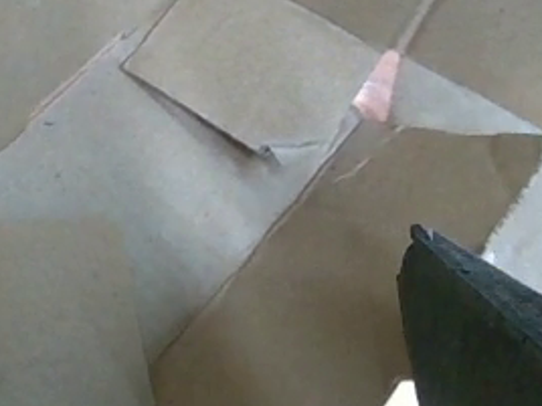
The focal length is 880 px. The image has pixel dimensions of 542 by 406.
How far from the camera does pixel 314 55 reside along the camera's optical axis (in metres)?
0.190

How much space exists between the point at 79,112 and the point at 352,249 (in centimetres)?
6.1

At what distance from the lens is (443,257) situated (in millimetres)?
134

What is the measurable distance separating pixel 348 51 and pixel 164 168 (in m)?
0.048

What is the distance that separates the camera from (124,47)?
18.1 centimetres

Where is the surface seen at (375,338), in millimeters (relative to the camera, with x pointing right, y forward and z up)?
(18, 158, -24)

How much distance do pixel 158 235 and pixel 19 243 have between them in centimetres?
2.8

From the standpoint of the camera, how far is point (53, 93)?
171 mm

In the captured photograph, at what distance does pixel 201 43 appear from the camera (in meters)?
0.186

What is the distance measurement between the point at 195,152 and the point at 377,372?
59mm

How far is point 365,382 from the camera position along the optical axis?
0.505 ft

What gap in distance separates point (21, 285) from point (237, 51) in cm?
6.8

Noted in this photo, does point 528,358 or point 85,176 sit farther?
point 85,176

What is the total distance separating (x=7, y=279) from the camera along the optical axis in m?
0.157

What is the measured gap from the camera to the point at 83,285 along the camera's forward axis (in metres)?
0.165

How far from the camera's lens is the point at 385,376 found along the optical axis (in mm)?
154

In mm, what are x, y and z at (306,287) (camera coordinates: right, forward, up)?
(6, 169, -16)

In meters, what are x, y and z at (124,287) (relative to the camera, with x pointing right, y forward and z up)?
(-0.029, 0.169, -0.016)

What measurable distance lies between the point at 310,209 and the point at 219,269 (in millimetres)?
23
